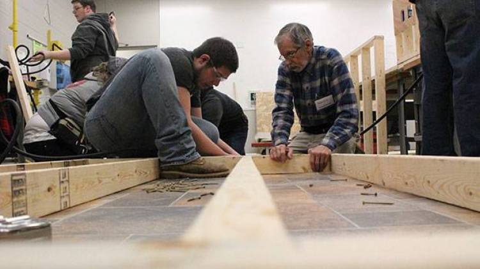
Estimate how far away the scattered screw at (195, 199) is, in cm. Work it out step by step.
Edge pixels: (186, 200), (201, 197)
Real size: about 5.0 cm
Size in pixels = sqrt((201 - 186)^2 + (200 - 197)^2) = 15 px
Focal length: about 410 px
Depth = focal length * real size / size in pixels = 410 * 5.0 / 15 = 136.7 cm
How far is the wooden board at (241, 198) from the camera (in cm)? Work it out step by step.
Edge pixels: (181, 236), (287, 235)
Real size: about 12.0 cm
Size in pixels = sqrt((287 - 181)^2 + (236 - 235)^2) = 106 px
Depth = focal length * real size / size in pixels = 410 * 12.0 / 106 = 46.4 cm
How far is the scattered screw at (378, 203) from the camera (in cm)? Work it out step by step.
Edge pixels: (361, 202), (394, 203)
Real size: about 9.7 cm
Size in pixels = sqrt((394 - 361)^2 + (203 - 202)^2) = 33 px
Depth = focal length * real size / size in pixels = 410 * 9.7 / 33 = 120.5 cm
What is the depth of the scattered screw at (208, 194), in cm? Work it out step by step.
Edge pixels: (200, 195), (214, 193)
Real size: about 5.1 cm
Size in pixels = sqrt((214 - 200)^2 + (195 - 193)^2) = 14 px
Depth = focal length * real size / size in pixels = 410 * 5.1 / 14 = 149.4 cm
